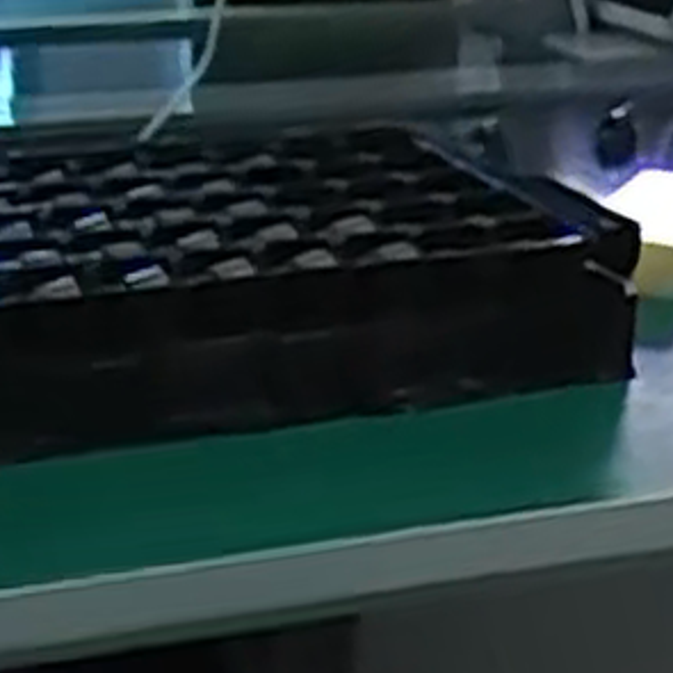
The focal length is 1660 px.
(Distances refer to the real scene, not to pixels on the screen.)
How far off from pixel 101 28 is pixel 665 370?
3.082ft

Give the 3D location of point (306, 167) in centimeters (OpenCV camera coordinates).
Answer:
(-1.4, -7.5, 75.5)

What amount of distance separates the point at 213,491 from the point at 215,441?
0.063 feet

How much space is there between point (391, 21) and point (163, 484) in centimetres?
109.7

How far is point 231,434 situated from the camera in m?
0.60

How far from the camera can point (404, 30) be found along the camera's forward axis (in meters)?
1.64

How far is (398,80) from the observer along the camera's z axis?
1.23 m

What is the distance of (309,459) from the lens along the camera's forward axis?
61.1cm

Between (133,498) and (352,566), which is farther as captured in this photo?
(133,498)

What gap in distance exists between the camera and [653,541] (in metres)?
0.57

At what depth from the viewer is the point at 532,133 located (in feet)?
3.68

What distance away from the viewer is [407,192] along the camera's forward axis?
0.72 metres

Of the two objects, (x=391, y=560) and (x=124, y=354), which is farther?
(x=124, y=354)

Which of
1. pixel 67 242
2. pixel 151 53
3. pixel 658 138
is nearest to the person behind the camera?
pixel 67 242

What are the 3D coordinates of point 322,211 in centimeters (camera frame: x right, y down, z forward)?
(-0.6, -5.2, 69.8)

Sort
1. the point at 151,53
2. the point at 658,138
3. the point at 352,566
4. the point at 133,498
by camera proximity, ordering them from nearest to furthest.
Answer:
the point at 352,566
the point at 133,498
the point at 658,138
the point at 151,53

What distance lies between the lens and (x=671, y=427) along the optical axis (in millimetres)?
635

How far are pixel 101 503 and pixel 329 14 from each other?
1.08 m

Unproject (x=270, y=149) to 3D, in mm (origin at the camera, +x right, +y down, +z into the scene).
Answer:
(-31, -86, 780)

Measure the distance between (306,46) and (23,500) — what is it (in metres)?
1.09

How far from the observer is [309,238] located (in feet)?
2.17

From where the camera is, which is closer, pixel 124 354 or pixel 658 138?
pixel 124 354

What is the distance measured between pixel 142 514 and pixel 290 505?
0.06 metres
